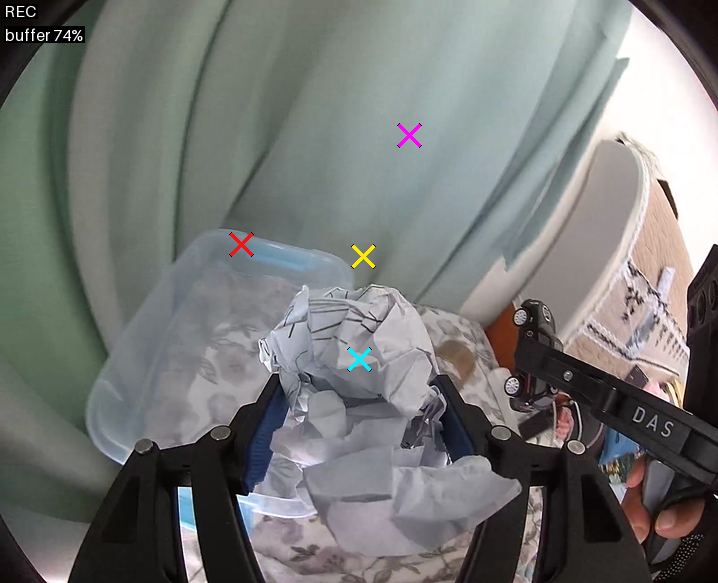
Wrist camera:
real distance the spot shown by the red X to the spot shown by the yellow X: 245 millimetres
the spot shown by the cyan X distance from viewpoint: 98 millimetres
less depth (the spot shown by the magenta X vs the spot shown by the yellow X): the spot shown by the magenta X
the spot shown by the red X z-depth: 358 millimetres
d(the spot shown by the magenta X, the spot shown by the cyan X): 392 millimetres
